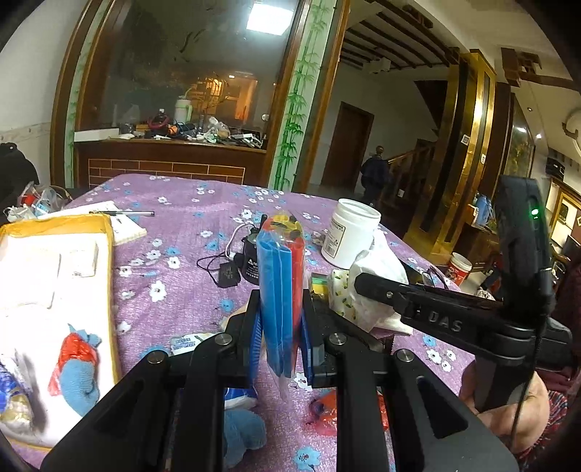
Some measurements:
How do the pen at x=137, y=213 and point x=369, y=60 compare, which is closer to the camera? the pen at x=137, y=213
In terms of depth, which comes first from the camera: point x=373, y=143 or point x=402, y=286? point x=402, y=286
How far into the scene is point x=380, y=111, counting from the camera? 3.86 metres
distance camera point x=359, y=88 3.62 metres
